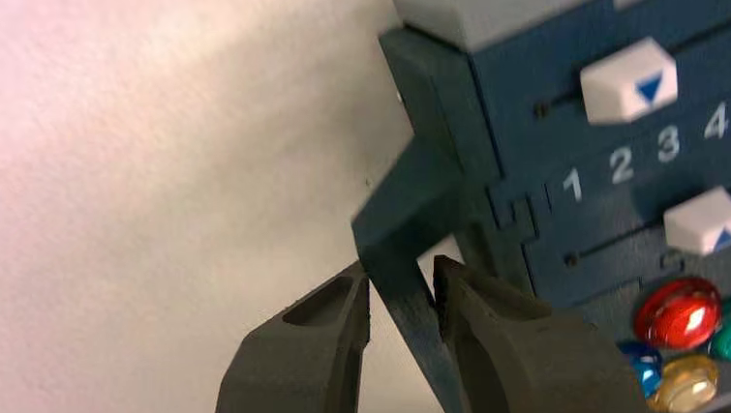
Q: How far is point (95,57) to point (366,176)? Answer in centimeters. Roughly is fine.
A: 12 cm.
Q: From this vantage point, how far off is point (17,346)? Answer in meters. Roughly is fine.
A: 0.23 m.
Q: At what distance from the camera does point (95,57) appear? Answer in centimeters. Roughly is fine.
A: 17 cm.
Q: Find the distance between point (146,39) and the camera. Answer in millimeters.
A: 167 mm.
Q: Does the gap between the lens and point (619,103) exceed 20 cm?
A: No.
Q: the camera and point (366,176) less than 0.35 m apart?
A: Yes.
